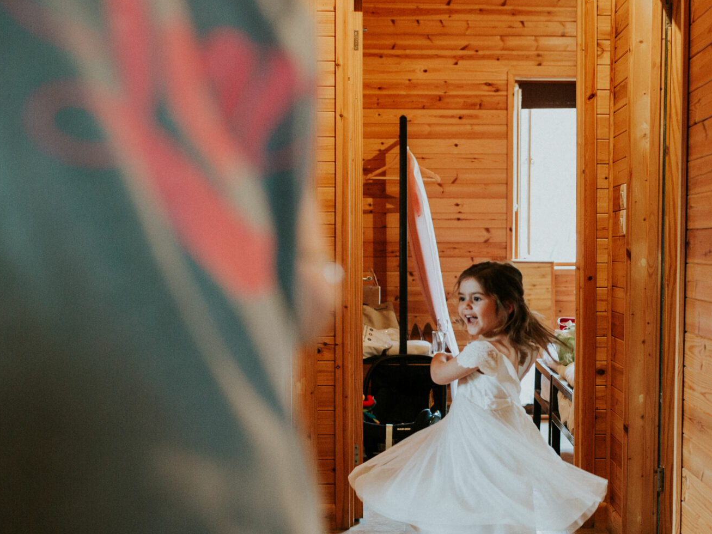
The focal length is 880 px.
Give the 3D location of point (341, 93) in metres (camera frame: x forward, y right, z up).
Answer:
(3.55, -0.05, 0.68)

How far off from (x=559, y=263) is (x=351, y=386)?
11.6ft

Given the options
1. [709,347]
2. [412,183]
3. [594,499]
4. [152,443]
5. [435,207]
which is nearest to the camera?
[152,443]

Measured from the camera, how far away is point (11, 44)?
0.50 m

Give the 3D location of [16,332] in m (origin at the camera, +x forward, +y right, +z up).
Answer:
(0.49, -0.17, -0.03)

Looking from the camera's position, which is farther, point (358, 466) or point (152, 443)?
point (358, 466)

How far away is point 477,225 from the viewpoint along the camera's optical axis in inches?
266

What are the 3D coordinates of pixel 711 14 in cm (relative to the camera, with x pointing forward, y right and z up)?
(217, 90, 64)

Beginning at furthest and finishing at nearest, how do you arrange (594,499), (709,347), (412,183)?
(412,183)
(594,499)
(709,347)

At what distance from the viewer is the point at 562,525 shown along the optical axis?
2.58 meters

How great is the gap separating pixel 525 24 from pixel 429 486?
4855mm

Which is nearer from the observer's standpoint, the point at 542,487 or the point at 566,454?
the point at 542,487

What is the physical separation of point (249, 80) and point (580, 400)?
127 inches

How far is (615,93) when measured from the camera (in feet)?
11.3

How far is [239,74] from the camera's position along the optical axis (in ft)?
1.61

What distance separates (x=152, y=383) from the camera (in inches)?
19.0

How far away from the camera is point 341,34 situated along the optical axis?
3.57 m

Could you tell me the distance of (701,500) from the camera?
2.20m

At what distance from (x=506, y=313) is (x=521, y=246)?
13.5 feet

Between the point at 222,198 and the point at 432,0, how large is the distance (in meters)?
6.51

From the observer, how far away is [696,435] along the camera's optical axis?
7.41ft

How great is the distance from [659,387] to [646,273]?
0.42 meters

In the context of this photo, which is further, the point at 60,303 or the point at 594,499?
the point at 594,499
